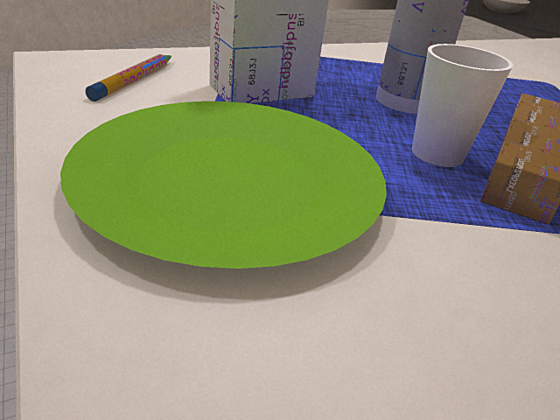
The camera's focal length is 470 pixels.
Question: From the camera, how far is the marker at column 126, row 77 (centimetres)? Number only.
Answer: 47.4

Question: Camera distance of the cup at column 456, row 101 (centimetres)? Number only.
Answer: 37.1

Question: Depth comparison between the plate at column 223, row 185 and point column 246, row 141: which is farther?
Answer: point column 246, row 141

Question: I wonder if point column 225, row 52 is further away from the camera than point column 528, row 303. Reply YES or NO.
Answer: YES.

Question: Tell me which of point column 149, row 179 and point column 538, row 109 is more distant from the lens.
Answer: point column 538, row 109

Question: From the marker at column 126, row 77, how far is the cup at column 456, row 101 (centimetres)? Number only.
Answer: 31.3

